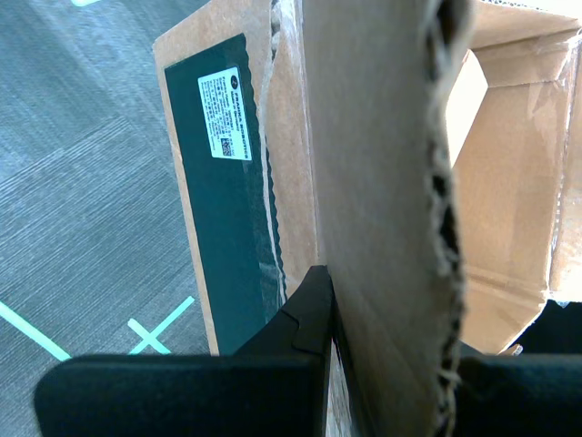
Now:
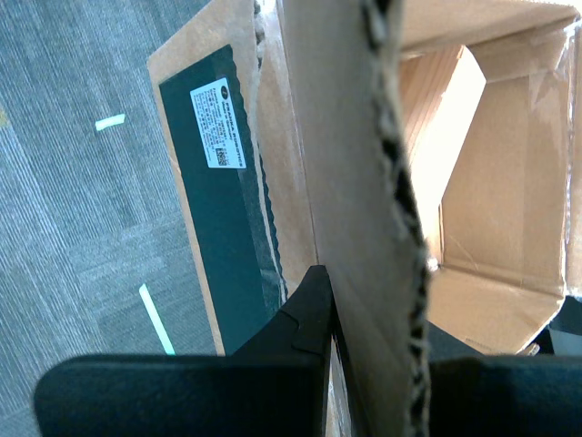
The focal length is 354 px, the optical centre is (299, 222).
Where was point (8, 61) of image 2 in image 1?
out of view
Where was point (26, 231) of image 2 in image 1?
out of view
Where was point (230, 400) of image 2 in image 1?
on the gripper
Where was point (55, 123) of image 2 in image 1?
out of view
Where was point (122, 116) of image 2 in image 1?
out of view
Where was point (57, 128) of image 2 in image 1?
out of view
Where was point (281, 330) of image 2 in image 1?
on the gripper
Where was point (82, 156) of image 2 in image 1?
out of view
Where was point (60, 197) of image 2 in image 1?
out of view
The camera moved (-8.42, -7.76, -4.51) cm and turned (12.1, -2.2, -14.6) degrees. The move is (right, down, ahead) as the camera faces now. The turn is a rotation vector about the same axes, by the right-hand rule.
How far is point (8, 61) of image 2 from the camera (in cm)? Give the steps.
Match in image 1: out of view, so can't triangulate
Depth by eye ≈ 24.6 cm
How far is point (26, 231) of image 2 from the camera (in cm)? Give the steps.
Match in image 1: out of view, so can't triangulate
Depth by eye ≈ 25.3 cm
